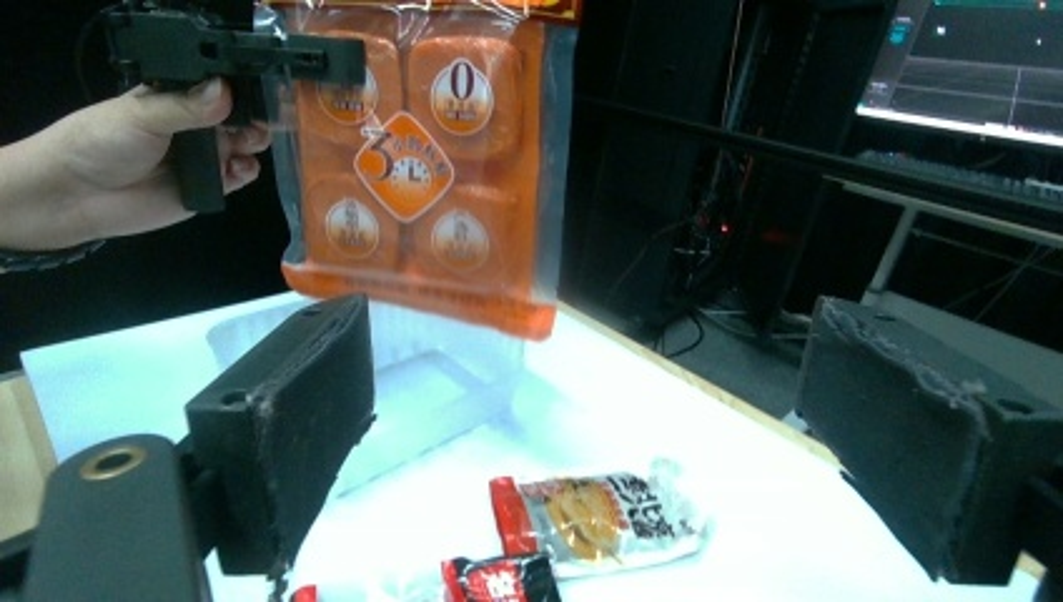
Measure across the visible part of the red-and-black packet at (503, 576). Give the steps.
Real size ≈ 6.8 cm
Edges: (445, 576), (552, 576)
Apparent size = 552 - 445 = 107 px
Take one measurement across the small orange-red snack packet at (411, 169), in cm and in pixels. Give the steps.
Real size ≈ 17.7 cm
Edges: (277, 169), (565, 169)
Apparent size = 565 - 277 = 288 px
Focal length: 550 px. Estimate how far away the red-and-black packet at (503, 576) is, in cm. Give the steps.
Distance from the camera = focal length × real size / apparent size = 550 × 6.8 / 107 = 35.0 cm
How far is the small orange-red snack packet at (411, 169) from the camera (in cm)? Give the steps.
Distance from the camera = focal length × real size / apparent size = 550 × 17.7 / 288 = 33.8 cm
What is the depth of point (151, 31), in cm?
26.6
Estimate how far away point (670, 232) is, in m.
1.691
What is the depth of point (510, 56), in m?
0.288
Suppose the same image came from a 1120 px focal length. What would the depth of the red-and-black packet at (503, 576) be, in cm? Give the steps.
Distance from the camera = focal length × real size / apparent size = 1120 × 6.8 / 107 = 71.2 cm
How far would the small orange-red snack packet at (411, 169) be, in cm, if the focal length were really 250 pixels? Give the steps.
Distance from the camera = focal length × real size / apparent size = 250 × 17.7 / 288 = 15.4 cm
